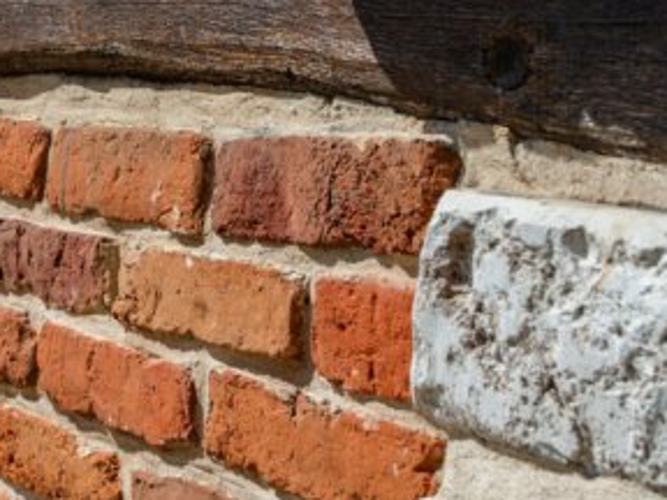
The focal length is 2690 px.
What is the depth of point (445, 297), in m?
1.757
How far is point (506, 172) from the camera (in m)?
1.752
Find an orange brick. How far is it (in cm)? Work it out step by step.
Location: (332, 190)
Edges: (214, 190), (450, 186)
Apparent size = √((450 - 214)² + (190 - 186)²) = 236 px
True size ≈ 16.2 cm
Distance from the camera = focal length × true size / apparent size = 2690 × 16.2 / 236 = 184.7 cm
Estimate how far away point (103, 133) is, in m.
2.063
